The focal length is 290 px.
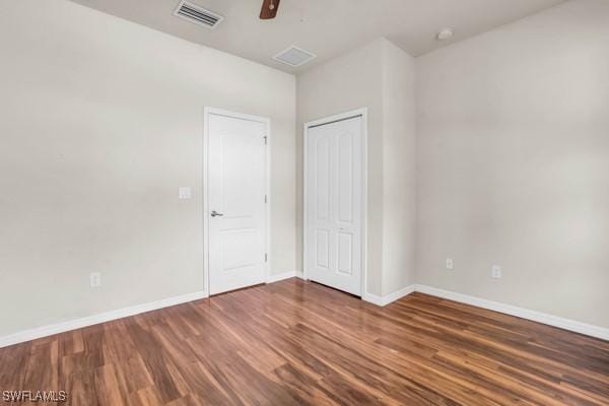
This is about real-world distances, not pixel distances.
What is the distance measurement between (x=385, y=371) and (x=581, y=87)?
2.89 m

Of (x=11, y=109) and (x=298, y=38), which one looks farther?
(x=298, y=38)

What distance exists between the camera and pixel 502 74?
297 cm

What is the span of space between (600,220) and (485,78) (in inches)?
66.3

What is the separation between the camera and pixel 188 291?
3.31 meters

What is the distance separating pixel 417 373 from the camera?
2004 mm

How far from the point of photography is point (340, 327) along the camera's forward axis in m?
2.69

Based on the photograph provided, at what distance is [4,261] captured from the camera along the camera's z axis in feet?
7.74

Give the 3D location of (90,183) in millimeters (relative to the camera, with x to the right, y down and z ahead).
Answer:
(-1974, -183, 2719)

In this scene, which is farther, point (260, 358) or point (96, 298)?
point (96, 298)

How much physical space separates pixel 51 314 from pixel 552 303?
14.7 feet

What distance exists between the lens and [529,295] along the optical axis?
2840 mm

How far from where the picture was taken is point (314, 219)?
400 cm

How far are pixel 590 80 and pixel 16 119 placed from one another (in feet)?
15.8

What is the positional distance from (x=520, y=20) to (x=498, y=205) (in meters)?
1.80

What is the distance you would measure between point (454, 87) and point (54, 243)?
4274mm

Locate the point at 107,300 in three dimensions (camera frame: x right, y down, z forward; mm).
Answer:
(-1883, 934, 2807)

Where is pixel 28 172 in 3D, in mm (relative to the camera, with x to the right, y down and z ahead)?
(-2290, -257, 2445)

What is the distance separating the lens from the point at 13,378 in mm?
1956

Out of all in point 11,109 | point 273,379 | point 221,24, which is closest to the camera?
point 273,379

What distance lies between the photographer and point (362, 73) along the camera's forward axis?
338cm

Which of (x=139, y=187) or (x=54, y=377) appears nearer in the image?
(x=54, y=377)

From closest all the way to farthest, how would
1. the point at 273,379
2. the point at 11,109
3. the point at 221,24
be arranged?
1. the point at 273,379
2. the point at 11,109
3. the point at 221,24
